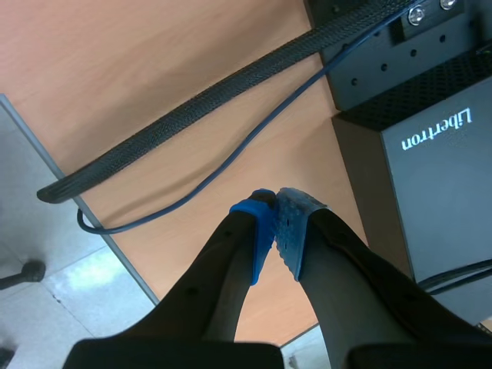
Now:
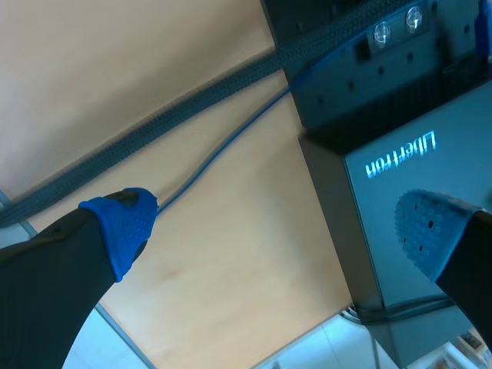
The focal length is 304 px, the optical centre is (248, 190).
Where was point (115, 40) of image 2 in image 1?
[165, 25]
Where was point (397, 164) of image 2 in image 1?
[432, 139]
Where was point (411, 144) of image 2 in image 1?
[447, 121]
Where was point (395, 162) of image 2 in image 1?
[430, 138]
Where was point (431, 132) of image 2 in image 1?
[467, 109]
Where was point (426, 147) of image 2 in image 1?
[461, 124]
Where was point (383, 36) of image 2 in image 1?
[418, 19]
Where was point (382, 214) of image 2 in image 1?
[416, 189]
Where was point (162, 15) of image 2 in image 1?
[208, 1]
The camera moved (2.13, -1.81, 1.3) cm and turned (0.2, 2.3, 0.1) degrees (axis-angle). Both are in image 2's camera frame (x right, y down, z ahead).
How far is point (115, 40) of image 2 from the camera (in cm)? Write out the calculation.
Match in image 1: (165, 25)
Lens distortion: small
With the camera's turn undone = (165, 25) rotated by (-0.2, -2.3, -0.1) degrees = (152, 25)
Parallax in x = 152 - 115 = 37 px
Pixels from centre = 152 - 248 = -96 px
Depth = (focal length * move right - pixels from centre * move ahead) / parallax = (304 * 2.13 - (-96) * 1.3) / 37 = (647.52 - (-124.8)) / 37 = 772.32 / 37 = 20.9 cm
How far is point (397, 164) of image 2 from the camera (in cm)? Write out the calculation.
Match in image 1: (432, 139)
Lens distortion: small
With the camera's turn undone = (432, 139) rotated by (-0.2, -2.3, -0.1) degrees = (416, 141)
Parallax in y = 141 - 164 = -23 px
Pixels from centre = 141 - 190 = -49 px
Depth = (focal length * move down - pixels from centre * move ahead) / parallax = (304 * (-1.81) - (-49) * 1.3) / (-23) = (-550.24 - (-63.7)) / (-23) = -486.54 / (-23) = 21.2 cm
